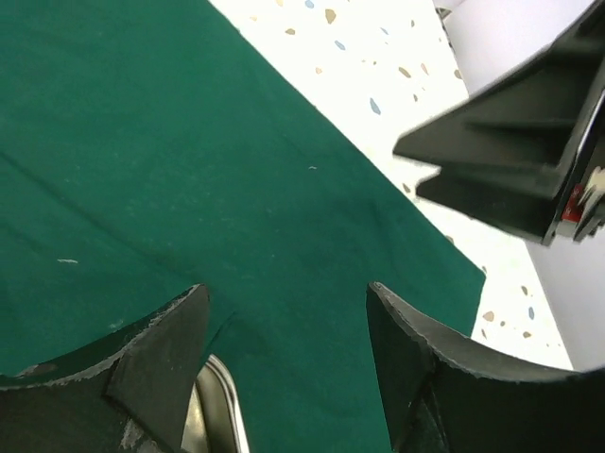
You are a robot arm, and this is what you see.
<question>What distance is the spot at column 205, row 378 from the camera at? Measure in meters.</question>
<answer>0.179</answer>
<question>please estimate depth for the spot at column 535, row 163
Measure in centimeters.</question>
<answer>15.2</answer>
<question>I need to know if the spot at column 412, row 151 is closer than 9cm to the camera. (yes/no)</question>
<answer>no</answer>
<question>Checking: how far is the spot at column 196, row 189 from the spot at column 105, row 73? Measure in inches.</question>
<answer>3.8</answer>
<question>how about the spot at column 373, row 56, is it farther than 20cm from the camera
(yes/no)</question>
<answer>yes</answer>
